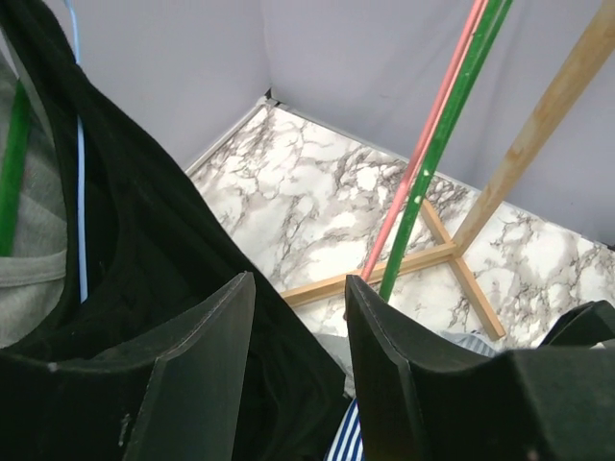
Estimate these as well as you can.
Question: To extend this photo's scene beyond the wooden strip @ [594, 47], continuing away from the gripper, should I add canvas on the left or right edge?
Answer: right

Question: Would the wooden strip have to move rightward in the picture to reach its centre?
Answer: no

